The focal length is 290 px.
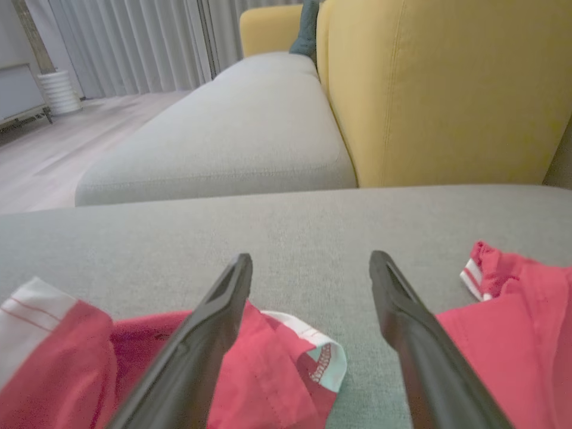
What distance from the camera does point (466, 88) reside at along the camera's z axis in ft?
1.300

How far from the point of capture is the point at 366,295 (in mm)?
208

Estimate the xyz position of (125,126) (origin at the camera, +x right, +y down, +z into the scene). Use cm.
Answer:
(-123.3, -67.8, 238.8)

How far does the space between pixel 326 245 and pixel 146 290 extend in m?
0.153

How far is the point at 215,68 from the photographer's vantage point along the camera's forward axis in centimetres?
345.9

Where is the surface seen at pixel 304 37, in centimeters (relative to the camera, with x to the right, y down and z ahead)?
(13.2, -124.7, 214.7)

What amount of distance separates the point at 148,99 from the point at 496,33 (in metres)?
3.508

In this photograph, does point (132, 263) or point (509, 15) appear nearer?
point (132, 263)

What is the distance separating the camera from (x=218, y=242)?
28.4 cm

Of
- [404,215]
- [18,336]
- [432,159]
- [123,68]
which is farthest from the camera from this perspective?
[123,68]

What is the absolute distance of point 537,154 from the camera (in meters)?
0.439

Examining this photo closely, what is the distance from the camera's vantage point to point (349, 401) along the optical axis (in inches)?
5.83

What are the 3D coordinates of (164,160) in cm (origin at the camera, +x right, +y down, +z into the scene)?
(-23.3, -10.3, 59.0)

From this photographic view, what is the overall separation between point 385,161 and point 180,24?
11.811 ft

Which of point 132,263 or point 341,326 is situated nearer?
point 341,326

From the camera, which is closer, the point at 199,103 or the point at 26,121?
the point at 199,103

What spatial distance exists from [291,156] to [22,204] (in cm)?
140.6

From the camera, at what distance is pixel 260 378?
12.2 cm

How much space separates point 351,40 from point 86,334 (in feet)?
2.275

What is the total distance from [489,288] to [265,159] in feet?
1.464

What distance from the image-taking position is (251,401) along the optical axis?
0.374 ft

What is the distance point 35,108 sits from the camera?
2.584 m

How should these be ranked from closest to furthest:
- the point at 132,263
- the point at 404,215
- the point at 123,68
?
1. the point at 132,263
2. the point at 404,215
3. the point at 123,68
